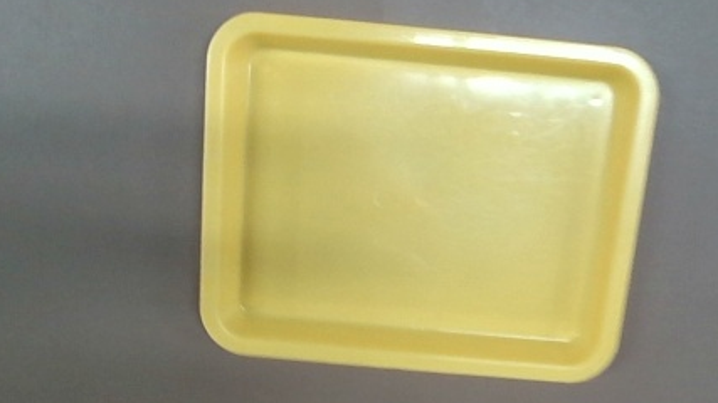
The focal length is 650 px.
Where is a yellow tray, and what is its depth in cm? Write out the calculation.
Position in the image: (422, 193)
Endpoints: (204, 180), (637, 218)
Apparent size = sqrt((637 - 204)**2 + (218 - 180)**2) = 435 px
True size ~ 33.8 cm
Depth = focal length * true size / apparent size = 650 * 33.8 / 435 = 50.5 cm
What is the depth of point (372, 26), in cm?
48.4
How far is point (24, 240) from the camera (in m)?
0.53
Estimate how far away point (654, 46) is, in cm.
49.7
